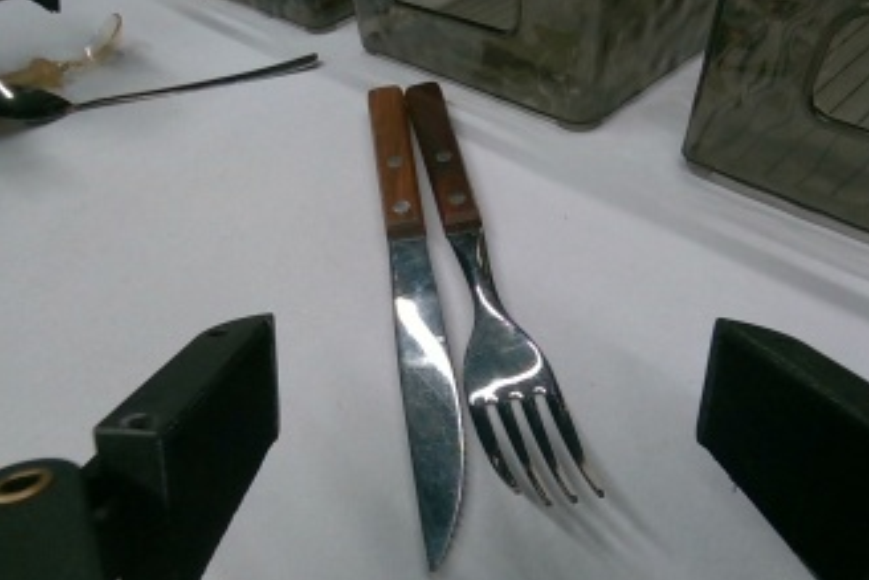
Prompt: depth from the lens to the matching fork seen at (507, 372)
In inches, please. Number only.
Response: 6.1

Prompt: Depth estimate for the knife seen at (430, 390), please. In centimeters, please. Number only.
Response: 15.3

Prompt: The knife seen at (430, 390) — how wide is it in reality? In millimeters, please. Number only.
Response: 13

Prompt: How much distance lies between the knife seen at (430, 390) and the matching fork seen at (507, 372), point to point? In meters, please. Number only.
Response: 0.021

